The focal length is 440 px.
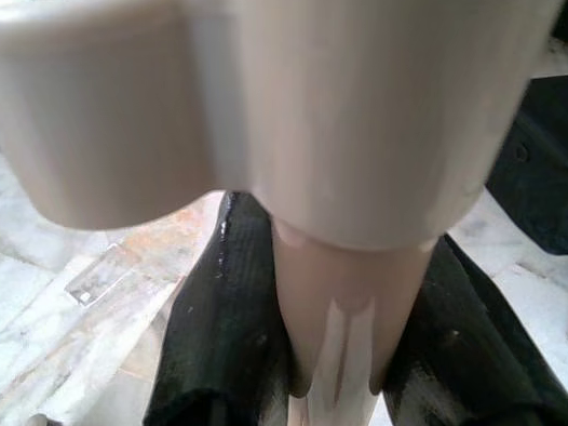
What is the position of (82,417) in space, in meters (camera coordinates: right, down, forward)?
(-0.373, 0.378, 0.800)

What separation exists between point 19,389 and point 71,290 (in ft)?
0.763

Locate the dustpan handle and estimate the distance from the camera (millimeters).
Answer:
(347, 306), 62 millimeters

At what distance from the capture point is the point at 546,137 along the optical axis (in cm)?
87.3

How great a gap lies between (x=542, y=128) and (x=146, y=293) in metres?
0.911

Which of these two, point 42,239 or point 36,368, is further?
point 42,239

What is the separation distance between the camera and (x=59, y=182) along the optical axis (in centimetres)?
6.0

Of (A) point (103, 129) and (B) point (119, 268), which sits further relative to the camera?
(B) point (119, 268)

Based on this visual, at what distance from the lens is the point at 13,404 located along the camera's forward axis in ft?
2.727

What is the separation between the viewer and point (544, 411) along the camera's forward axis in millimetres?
68

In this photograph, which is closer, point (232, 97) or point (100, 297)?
point (232, 97)

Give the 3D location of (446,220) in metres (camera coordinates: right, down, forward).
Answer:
(0.025, 0.001, 0.067)

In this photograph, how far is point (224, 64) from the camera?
0.053 metres

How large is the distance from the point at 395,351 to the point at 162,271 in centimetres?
100.4

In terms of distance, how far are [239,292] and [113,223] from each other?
0.87 inches

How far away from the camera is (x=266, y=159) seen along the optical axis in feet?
0.196

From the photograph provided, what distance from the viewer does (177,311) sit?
6.6cm

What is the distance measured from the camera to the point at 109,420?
2.604 feet
